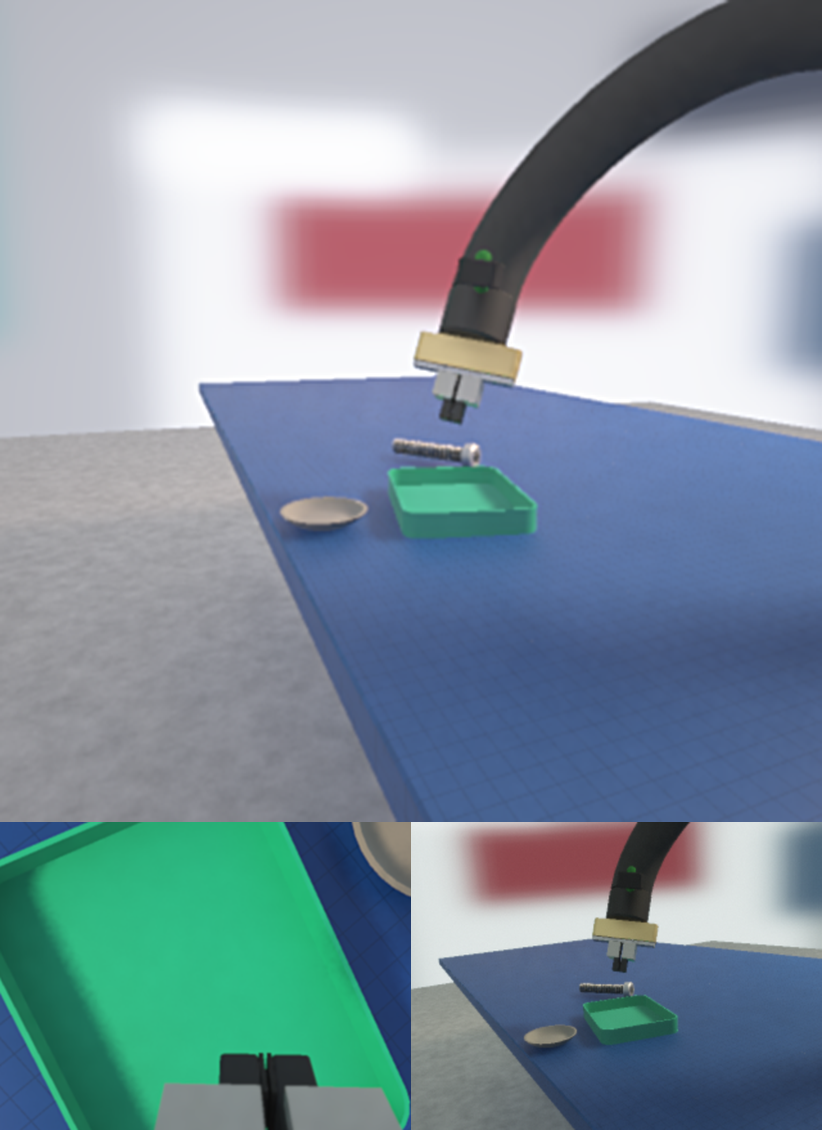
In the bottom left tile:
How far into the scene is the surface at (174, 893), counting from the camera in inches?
8.2in

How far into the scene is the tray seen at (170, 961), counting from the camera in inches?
8.2in

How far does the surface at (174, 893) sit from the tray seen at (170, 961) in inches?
1.1in

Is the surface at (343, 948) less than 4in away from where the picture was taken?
no

